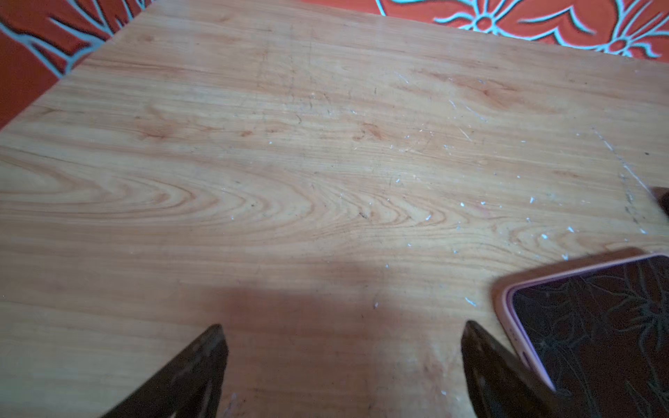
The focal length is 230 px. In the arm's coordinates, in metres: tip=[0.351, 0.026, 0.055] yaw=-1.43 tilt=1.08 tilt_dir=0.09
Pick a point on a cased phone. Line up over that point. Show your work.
Cased phone: pixel (597, 333)
Where the gripper would land: (331, 347)
Gap right in the image: about 0.159 m
Gap up in the image: about 0.006 m
Image right, in the arm's axes = (cos(yaw), sin(yaw)) = (cos(-1.43), sin(-1.43)) = (0.140, -0.990)
Image up, in the arm's axes = (-sin(yaw), cos(yaw)) = (0.990, 0.140)
Move = gap right * image right + gap up * image up = 0.159 * (0.140, -0.990) + 0.006 * (0.990, 0.140) = (0.028, -0.157) m
Target = tip + move = (0.351, 0.026) + (0.028, -0.157) = (0.379, -0.131) m
Length of the move = sqrt(0.028^2 + (-0.157)^2) = 0.159 m
Already lined up (within 0.02 m)? 0.159 >= 0.02, so no
